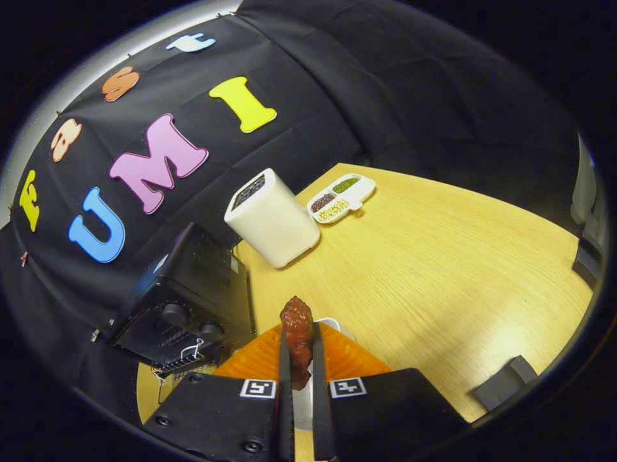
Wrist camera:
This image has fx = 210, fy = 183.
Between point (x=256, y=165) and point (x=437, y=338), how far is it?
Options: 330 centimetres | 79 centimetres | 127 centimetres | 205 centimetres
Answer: 79 centimetres
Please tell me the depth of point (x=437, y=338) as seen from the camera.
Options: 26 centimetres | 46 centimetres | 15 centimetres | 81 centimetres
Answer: 15 centimetres
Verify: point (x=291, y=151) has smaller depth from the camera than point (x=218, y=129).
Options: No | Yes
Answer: No
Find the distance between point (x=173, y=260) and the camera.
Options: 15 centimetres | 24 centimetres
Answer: 24 centimetres
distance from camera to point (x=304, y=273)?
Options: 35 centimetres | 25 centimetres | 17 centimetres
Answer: 35 centimetres
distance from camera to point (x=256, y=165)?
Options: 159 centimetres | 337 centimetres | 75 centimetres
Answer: 75 centimetres
